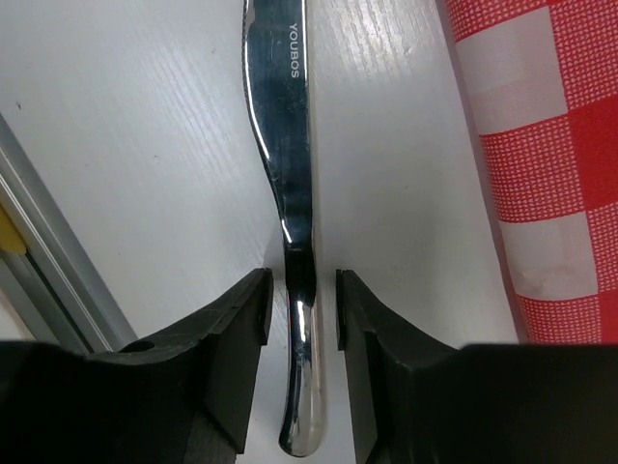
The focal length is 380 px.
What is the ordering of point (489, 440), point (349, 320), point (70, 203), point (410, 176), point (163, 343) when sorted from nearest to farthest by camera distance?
point (489, 440) → point (163, 343) → point (349, 320) → point (410, 176) → point (70, 203)

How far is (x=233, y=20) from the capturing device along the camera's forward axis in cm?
12.4

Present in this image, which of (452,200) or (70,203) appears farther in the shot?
(70,203)

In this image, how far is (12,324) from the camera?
0.562 ft

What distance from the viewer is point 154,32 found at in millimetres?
129

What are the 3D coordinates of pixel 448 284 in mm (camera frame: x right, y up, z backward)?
(50, -21, -144)

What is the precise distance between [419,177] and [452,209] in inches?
0.66

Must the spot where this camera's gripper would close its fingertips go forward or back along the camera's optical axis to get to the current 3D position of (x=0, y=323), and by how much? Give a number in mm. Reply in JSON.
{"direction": "forward", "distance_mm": 22}

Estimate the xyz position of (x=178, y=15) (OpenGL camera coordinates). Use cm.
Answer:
(-4.7, 7.2, -12.6)

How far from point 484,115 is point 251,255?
96 mm

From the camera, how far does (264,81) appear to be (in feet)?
0.42

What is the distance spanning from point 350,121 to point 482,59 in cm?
4.4

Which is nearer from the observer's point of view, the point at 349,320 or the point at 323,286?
the point at 349,320

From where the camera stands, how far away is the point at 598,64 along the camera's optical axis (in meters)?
0.10

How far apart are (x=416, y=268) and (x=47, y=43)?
0.517 ft

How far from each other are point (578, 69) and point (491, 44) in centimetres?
2.4

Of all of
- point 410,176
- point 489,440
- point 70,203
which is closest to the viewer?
point 489,440

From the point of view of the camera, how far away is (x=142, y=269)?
0.16m

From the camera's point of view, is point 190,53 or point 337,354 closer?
point 190,53

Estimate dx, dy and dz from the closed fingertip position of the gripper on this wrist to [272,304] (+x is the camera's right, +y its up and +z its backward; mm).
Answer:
(-12, -12, -6)

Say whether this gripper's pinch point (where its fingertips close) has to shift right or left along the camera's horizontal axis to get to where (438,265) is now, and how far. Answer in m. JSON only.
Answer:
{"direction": "right", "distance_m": 0.051}

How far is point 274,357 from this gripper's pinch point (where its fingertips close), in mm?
41

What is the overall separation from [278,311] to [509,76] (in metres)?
0.12

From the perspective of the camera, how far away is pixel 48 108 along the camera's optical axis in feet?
0.47

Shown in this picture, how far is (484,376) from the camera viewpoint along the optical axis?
1.26 inches

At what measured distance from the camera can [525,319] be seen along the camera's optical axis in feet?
0.43

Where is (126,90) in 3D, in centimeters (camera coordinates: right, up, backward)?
(-7.0, 5.0, -13.6)
